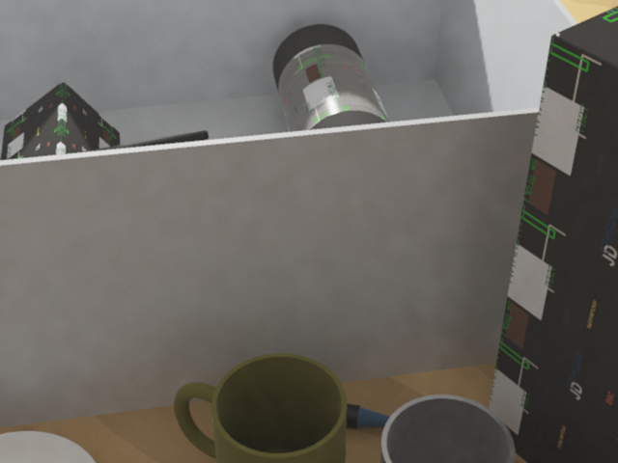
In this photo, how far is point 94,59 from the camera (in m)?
0.964

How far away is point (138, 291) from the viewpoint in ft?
2.085

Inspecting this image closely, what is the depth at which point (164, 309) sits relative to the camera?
649 mm

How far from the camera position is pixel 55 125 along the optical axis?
31.88 inches

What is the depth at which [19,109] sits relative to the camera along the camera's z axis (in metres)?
0.985

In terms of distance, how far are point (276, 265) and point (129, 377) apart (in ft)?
0.445

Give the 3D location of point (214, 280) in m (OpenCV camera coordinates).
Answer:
(-0.061, 0.031, 0.640)

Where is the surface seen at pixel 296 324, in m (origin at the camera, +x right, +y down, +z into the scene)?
(-0.008, 0.064, 0.678)

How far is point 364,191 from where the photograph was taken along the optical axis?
615 mm

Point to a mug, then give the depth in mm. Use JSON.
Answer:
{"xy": [270, 413], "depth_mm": 649}

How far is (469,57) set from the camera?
0.918 m

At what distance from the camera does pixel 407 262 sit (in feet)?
2.163

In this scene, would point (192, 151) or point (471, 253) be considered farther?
point (471, 253)

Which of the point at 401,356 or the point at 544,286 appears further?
the point at 401,356

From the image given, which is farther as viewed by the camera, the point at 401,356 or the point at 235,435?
the point at 401,356

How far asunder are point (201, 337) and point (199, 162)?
0.144 m

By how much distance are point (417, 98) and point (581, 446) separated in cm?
48.8

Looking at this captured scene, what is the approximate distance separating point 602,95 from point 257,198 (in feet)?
0.708
